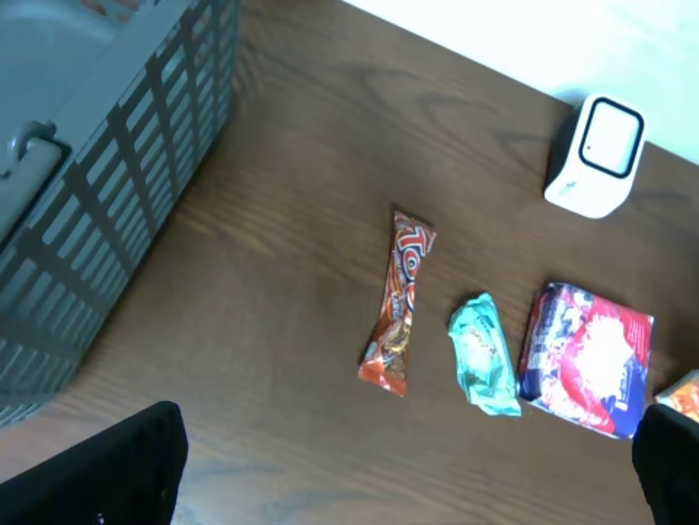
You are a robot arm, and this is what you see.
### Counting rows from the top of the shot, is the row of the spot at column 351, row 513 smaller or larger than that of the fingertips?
larger

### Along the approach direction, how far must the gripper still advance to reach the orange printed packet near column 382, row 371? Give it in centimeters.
28.3cm

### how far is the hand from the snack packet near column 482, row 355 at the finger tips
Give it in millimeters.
381mm

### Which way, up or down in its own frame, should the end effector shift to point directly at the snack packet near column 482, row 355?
down

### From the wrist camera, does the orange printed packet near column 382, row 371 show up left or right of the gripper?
left

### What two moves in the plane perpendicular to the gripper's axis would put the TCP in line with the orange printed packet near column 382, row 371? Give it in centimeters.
left 2.2cm, down 21.4cm

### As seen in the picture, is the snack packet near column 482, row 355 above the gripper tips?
yes

